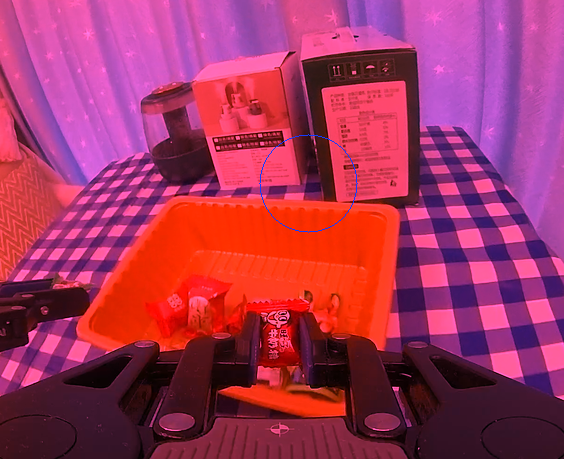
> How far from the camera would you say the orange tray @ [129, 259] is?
approx. 35.0 centimetres
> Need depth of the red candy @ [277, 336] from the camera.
approx. 13.1 centimetres
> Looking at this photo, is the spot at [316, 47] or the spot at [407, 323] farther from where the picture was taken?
the spot at [316, 47]
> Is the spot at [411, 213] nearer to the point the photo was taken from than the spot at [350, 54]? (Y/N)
N
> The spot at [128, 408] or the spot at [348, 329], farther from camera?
the spot at [348, 329]
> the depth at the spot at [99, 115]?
approx. 102.0 centimetres
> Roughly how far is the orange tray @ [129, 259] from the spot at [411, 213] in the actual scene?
approx. 34.0 centimetres
